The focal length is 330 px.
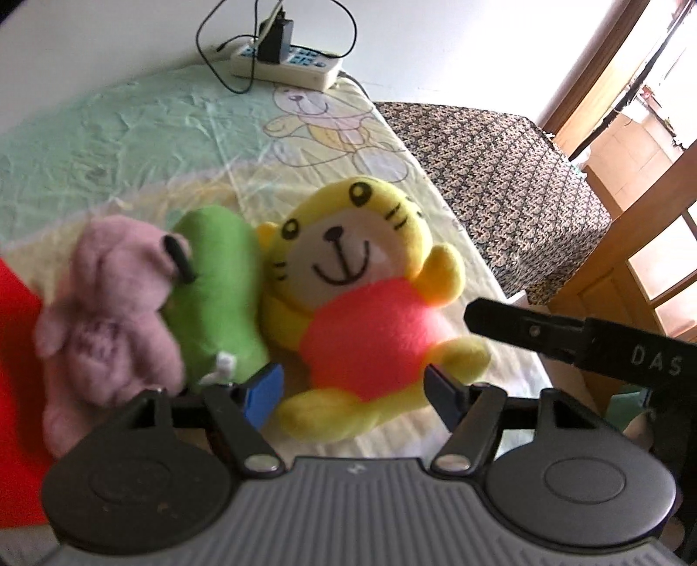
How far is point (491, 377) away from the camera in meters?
0.26

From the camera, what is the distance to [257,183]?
0.31 metres

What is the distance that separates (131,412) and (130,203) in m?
0.28

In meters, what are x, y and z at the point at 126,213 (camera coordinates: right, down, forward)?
(-0.220, -0.069, 0.259)

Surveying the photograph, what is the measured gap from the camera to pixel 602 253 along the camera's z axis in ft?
3.29

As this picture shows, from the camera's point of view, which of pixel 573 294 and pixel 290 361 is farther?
pixel 573 294

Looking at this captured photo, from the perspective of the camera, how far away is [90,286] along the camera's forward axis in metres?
0.12

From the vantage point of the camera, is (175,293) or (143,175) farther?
(143,175)

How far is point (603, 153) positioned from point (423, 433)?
2.50m

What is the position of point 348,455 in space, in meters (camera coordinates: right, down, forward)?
(-0.001, 0.123, 0.208)

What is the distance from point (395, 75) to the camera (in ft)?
2.01

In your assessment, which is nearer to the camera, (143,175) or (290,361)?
(290,361)

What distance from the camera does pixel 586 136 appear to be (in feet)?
3.35

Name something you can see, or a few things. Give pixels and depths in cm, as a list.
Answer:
- yellow plush tiger [362, 288]: 19.3 cm

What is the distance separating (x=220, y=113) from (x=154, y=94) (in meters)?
0.14

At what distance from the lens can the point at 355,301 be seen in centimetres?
19.0

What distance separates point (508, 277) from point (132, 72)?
76.8 centimetres

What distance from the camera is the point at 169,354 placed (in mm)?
147
